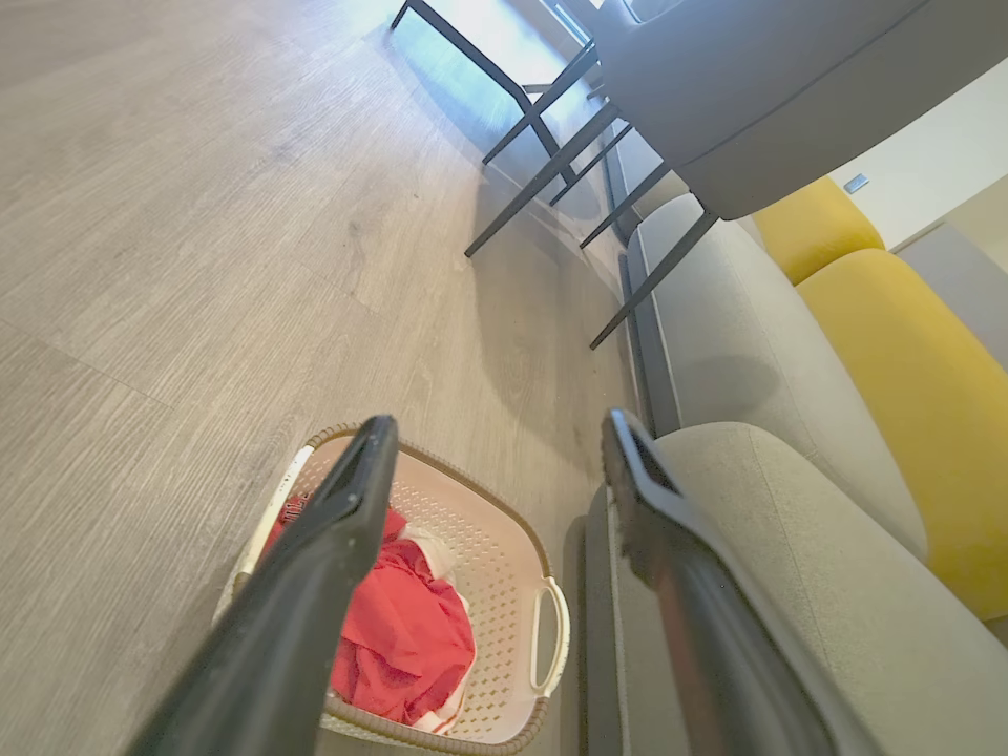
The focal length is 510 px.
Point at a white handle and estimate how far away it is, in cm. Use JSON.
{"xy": [545, 686], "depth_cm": 45.8}
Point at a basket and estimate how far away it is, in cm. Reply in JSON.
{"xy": [503, 581], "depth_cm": 56.1}
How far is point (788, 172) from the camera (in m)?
0.923
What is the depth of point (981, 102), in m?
2.052
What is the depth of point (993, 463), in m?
1.229
